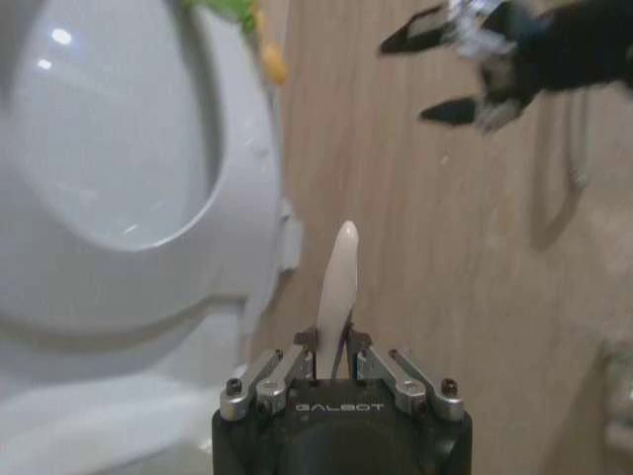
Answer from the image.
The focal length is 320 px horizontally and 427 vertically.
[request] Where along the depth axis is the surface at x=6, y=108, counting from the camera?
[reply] around 29.4 centimeters
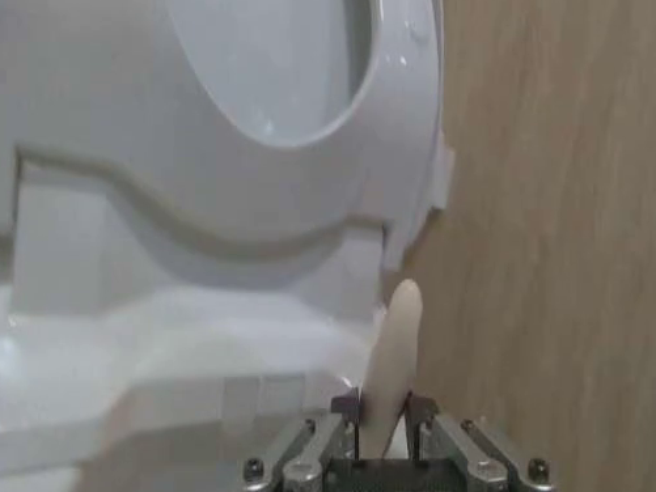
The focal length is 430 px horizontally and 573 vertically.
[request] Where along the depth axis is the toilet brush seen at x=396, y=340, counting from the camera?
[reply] around 17.7 centimeters
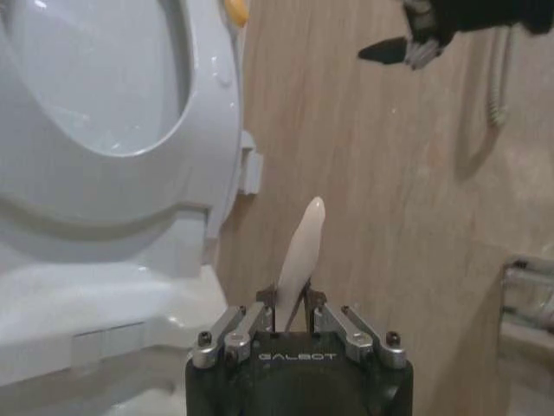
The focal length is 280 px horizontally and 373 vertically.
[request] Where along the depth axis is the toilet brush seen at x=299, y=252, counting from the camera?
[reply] around 18.8 centimeters
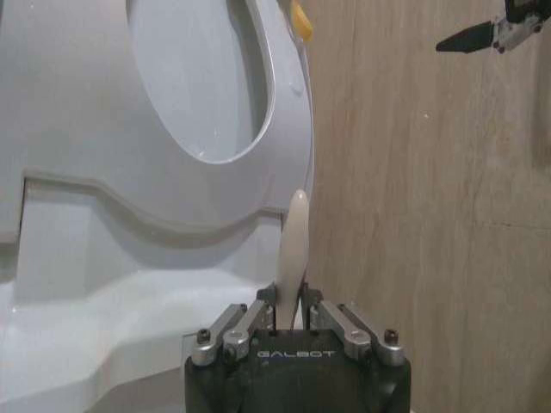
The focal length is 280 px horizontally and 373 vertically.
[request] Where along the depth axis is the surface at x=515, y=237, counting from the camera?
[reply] around 51.8 centimeters
